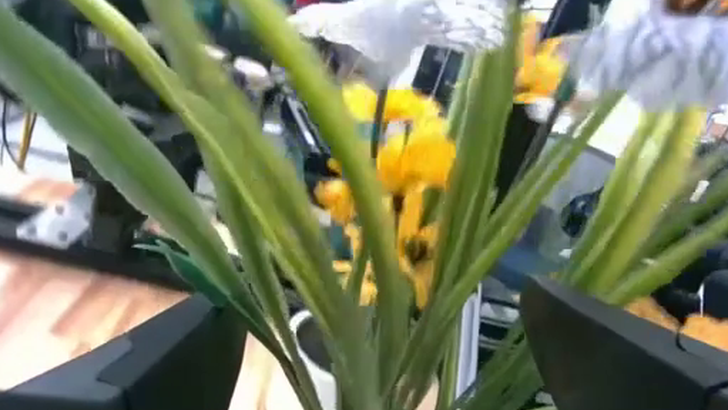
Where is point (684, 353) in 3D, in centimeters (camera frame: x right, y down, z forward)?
(4.7, 2.2, 6.9)

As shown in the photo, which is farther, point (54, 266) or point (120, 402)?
point (54, 266)

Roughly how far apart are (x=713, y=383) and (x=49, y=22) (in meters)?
0.359

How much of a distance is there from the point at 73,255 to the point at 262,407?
0.811 ft

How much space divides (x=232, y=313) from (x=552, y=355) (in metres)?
0.065

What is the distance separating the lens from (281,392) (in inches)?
15.54

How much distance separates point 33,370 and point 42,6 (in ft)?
0.856

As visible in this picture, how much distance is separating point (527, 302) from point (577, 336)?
0.019m

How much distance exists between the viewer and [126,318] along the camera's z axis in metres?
0.416

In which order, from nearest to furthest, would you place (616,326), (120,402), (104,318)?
(120,402)
(616,326)
(104,318)

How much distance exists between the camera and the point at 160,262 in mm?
473

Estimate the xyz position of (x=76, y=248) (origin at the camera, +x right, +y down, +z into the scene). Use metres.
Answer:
(-0.289, 0.043, 0.447)

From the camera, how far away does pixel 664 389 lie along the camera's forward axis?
0.066 metres

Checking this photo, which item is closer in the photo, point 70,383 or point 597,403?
point 70,383

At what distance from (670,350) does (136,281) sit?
1.604 feet

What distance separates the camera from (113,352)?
0.214 feet

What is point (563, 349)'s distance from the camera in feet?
0.294

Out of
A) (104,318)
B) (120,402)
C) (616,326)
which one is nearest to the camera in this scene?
(120,402)

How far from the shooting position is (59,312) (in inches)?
15.54

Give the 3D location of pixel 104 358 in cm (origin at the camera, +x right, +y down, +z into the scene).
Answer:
(-3.7, 2.2, 6.3)

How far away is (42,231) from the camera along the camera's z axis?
0.448 metres

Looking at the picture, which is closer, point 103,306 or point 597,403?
point 597,403

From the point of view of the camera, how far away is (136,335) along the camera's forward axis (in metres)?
0.071
